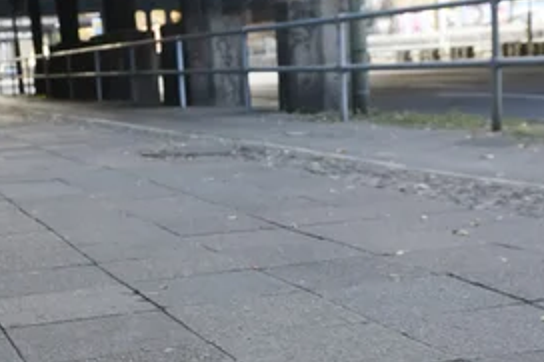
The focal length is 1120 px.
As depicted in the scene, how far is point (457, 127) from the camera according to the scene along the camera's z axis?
1022 centimetres

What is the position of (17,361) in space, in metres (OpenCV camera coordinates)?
(-0.75, 0.53, 3.21)

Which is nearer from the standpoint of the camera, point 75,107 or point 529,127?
point 529,127

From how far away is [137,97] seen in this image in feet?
63.7

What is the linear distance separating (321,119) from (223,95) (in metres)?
5.58

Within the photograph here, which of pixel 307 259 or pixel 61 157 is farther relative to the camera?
pixel 61 157

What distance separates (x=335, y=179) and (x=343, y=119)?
184 inches

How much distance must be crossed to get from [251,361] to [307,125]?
856 centimetres

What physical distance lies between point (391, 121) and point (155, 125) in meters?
3.37

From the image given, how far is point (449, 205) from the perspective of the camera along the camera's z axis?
19.4 feet

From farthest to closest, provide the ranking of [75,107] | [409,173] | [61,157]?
[75,107]
[61,157]
[409,173]

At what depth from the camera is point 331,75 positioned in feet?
43.2

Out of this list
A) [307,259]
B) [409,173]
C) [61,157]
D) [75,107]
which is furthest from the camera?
[75,107]

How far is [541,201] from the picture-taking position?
19.3 ft

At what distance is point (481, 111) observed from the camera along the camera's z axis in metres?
12.7

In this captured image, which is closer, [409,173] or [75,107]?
[409,173]

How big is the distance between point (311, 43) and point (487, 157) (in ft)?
16.6

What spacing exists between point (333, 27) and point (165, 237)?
321 inches

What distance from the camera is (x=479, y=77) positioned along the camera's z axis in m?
23.7

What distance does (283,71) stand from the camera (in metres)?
12.5

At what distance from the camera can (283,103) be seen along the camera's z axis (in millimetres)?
13825

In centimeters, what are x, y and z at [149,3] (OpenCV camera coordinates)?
(-705, -1016, 6426)

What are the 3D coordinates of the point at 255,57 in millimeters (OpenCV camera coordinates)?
(-809, -5688, 51940)
